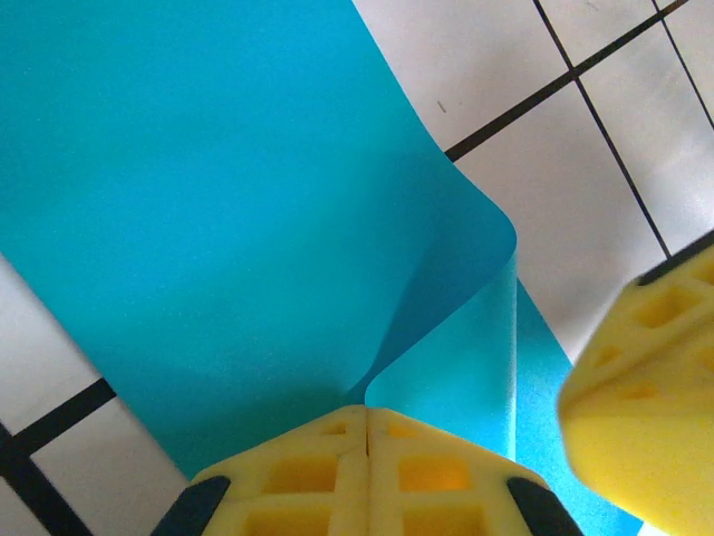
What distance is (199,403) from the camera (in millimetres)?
82

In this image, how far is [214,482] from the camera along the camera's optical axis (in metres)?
0.063

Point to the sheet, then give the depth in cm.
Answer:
(212, 212), 8.9 cm

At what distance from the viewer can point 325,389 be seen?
0.094m

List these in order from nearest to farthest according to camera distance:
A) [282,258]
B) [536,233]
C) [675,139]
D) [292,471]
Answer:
[292,471] → [282,258] → [536,233] → [675,139]

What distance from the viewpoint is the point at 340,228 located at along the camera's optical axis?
0.339 ft

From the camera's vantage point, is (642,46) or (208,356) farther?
(642,46)

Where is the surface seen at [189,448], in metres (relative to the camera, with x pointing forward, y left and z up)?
(0.080, 0.030, -0.032)

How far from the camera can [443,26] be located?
135 millimetres

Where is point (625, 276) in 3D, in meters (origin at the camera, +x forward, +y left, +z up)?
(0.161, -0.100, -0.002)

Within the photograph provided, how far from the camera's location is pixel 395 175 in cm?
11.4

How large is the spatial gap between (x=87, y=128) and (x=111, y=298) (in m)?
0.032

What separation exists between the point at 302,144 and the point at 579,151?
0.112 meters

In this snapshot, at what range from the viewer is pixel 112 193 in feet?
0.264

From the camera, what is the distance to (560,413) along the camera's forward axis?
0.078 metres

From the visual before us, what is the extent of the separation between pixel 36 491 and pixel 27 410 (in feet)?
0.041

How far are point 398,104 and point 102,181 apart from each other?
0.249 ft
